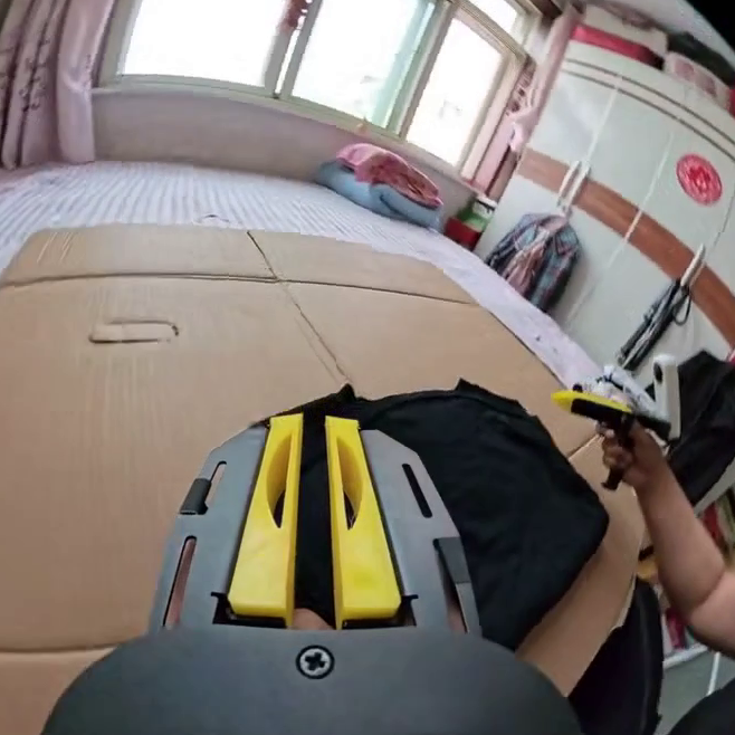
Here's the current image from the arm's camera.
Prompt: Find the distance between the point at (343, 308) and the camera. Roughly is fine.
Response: About 86 centimetres.

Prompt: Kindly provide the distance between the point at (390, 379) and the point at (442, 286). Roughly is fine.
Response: About 92 centimetres.

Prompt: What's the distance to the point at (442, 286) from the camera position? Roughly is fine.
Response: About 146 centimetres.

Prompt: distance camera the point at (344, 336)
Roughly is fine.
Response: About 75 centimetres.

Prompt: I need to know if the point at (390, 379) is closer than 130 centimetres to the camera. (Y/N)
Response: Y.

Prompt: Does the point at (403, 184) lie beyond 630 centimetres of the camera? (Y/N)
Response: N.

